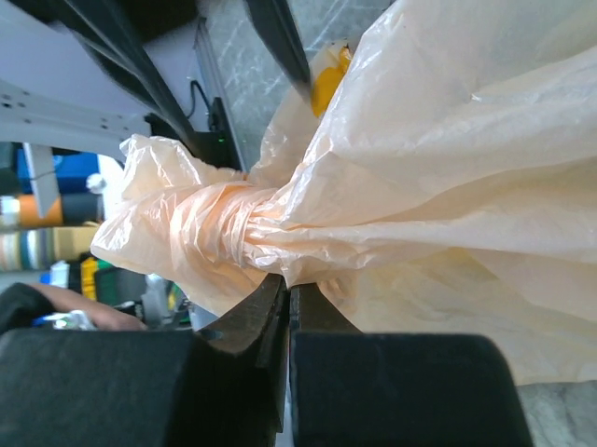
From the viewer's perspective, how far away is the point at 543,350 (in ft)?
0.68

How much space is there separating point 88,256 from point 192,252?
9.014 ft

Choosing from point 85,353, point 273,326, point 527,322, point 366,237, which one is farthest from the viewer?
point 527,322

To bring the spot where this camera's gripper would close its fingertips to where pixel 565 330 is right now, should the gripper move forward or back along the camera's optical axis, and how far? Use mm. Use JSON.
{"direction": "forward", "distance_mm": 50}

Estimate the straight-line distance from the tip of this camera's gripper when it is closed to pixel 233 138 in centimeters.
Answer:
50.8

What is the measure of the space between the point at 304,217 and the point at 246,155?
483mm

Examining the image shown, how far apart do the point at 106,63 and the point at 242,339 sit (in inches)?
6.93

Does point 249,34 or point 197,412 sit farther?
point 249,34

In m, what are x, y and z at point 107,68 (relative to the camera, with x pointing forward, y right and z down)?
(0.187, -0.102, -0.079)

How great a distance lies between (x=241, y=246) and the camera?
0.13 metres

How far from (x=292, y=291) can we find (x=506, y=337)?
173mm

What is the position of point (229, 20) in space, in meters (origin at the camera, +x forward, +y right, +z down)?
(0.601, -0.125, -0.332)

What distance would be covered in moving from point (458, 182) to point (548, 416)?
0.573 feet

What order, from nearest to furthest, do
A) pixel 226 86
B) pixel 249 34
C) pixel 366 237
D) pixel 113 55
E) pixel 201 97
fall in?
pixel 366 237
pixel 113 55
pixel 249 34
pixel 226 86
pixel 201 97

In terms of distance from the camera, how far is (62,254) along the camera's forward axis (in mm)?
2358

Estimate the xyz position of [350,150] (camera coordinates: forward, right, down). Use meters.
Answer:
(0.125, 0.015, -0.024)

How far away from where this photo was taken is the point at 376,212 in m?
0.13

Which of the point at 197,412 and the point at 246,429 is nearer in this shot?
the point at 197,412

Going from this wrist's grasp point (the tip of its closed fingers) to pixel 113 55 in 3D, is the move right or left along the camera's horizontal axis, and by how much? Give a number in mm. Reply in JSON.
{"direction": "left", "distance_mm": 81}

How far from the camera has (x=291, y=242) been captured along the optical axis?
0.395 ft

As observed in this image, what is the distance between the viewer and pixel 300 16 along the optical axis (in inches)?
16.25

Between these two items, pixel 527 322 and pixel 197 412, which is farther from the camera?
pixel 527 322

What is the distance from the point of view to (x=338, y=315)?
0.293 ft

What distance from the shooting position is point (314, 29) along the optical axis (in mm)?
390

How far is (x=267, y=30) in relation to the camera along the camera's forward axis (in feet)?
0.57

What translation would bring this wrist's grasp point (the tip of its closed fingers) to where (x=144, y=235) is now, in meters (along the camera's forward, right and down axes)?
(0.012, -0.066, -0.013)

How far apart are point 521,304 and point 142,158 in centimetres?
22.4
